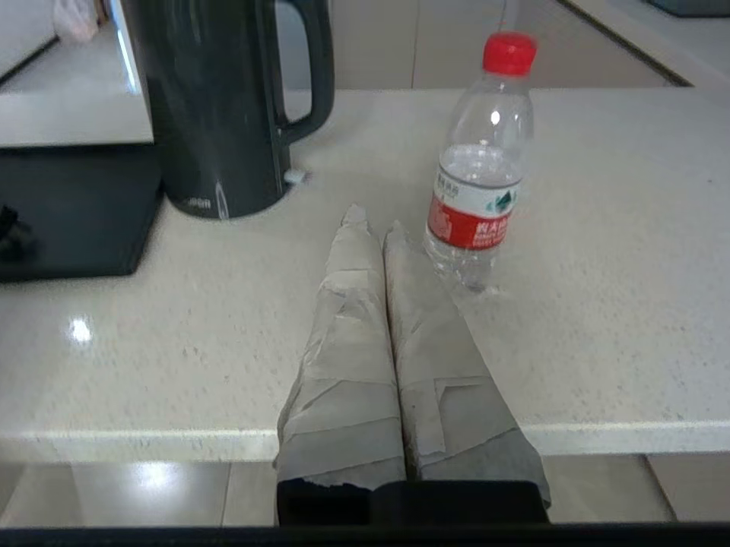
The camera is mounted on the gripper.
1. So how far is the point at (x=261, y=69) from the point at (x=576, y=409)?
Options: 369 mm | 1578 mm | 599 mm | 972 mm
369 mm
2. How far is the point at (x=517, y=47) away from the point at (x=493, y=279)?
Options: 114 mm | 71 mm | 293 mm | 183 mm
183 mm
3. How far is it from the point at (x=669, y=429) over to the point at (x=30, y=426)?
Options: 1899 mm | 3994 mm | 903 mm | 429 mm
429 mm
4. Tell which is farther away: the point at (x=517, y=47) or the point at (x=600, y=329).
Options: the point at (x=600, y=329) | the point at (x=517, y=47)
the point at (x=600, y=329)
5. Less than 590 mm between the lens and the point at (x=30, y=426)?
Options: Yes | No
Yes
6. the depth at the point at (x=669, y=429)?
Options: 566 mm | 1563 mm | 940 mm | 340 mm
340 mm
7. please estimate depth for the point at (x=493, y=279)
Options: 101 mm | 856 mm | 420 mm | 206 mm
420 mm
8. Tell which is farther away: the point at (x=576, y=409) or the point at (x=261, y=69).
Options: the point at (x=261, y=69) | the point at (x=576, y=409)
the point at (x=261, y=69)
